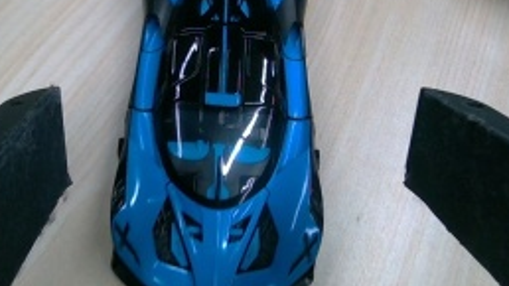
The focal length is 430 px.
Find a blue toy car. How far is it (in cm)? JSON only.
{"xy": [218, 215], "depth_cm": 13.5}
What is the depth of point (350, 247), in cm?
15.2
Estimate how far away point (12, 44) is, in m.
0.189
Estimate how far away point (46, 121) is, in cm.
8.7
